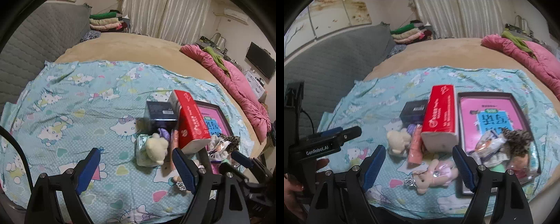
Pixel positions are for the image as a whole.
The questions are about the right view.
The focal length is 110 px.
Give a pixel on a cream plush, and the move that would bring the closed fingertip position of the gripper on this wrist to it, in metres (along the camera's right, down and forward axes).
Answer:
[397,139], offset (-0.056, 0.017, 0.123)

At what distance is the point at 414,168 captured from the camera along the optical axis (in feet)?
0.815

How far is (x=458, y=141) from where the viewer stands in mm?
213

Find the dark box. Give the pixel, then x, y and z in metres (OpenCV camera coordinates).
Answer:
(414, 110), at (-0.016, -0.021, 0.297)

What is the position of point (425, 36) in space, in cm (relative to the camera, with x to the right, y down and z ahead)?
(9.7, -145.8, 150.9)

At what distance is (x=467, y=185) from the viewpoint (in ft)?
0.215

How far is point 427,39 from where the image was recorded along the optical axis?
151.7 cm

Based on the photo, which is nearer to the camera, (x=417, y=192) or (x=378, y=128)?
(x=417, y=192)

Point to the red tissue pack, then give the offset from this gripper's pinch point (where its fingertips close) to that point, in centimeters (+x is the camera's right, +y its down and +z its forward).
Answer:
(440, 119), offset (4.1, -3.5, 9.3)

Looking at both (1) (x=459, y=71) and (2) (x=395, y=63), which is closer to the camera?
(1) (x=459, y=71)

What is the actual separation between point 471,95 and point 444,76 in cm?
22.6

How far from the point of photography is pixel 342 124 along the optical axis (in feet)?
1.427

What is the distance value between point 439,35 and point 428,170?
2.858 m

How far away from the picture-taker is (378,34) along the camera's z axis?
1073 millimetres

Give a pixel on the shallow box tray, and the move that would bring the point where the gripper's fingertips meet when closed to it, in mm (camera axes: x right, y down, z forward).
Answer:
(463, 96), offset (147, -111, 210)

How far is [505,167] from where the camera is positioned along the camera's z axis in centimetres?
14.7

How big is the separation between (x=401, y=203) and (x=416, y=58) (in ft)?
3.046

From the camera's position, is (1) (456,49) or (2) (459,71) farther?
(1) (456,49)

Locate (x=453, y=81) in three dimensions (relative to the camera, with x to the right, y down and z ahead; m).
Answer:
(0.155, -0.171, 0.459)

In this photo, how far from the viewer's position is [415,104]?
0.320 m

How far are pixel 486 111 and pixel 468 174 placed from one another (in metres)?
0.289
